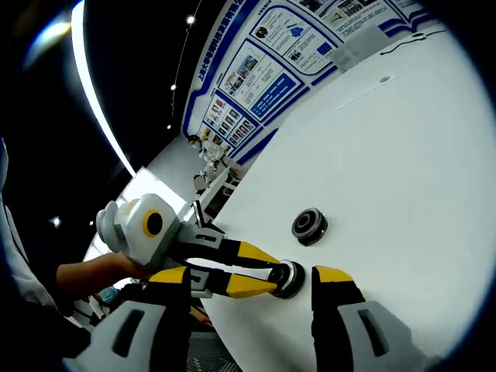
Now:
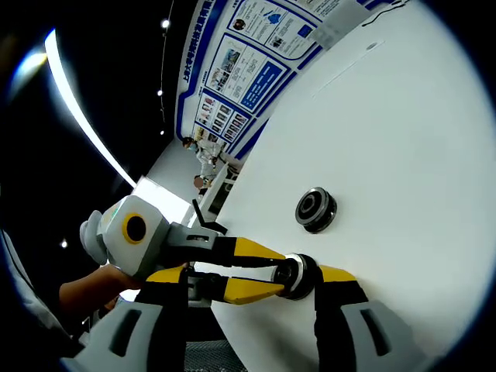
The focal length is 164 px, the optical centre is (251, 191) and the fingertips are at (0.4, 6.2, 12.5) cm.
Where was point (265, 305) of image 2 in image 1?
[256, 302]
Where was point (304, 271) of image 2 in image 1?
[294, 275]
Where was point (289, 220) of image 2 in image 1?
[284, 232]
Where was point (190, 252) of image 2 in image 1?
[198, 249]
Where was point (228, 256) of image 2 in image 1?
[232, 256]
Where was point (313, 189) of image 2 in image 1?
[309, 209]
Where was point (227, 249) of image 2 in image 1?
[232, 250]
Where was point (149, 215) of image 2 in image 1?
[166, 213]
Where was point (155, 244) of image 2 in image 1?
[167, 239]
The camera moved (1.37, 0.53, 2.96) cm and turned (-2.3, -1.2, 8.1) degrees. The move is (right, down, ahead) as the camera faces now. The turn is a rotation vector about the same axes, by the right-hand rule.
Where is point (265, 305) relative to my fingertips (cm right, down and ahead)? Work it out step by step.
In image 1: (256, 302)
Lens distortion: large, but it has little effect on this depth
Corrected for the turn = (256, 302) rotated by (2.3, 1.2, -8.1) degrees = (274, 291)
Parallax in y = 291 - 305 = -14 px
Pixels from centre = 291 - 191 = 100 px
Depth = (focal length * move down - pixels from centre * move ahead) / parallax = (164 * 0.53 - 100 * 2.96) / (-14) = (86.92 - 296) / (-14) = -209.08 / (-14) = 14.9 cm
Right of the camera ~ 1.6 cm
Down from the camera ~ 12.5 cm
Offset = (right, down, depth) - fingertips = (1.6, 12.5, 14.9) - (0.4, 6.2, 12.5) = (1.2, 6.3, 2.4) cm
Between the fingers? no
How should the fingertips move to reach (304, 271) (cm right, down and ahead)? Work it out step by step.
In image 1: (294, 275)
Lens distortion: too large to triangulate
Depth by eye ~ 11.4 cm
Right of the camera ~ 4.2 cm
Down from the camera ~ 6.3 cm
Offset = (right, down, depth) - fingertips = (4.2, 6.3, 11.4) - (0.4, 6.2, 12.5) = (3.8, 0.1, -1.1) cm
Between the fingers? maybe
